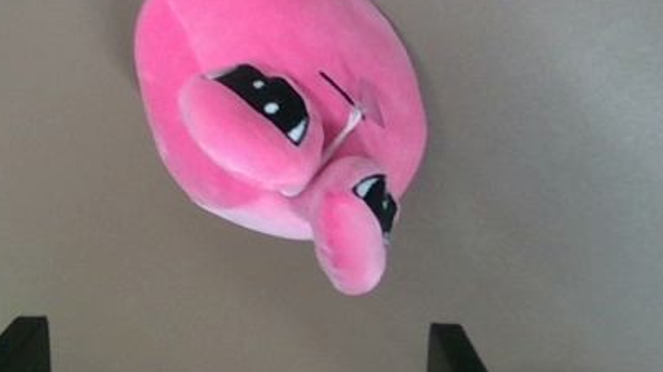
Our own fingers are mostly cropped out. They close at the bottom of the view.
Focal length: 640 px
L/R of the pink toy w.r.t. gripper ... Right.
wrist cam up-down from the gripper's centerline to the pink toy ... 7 cm up.
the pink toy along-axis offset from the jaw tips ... 12 cm.
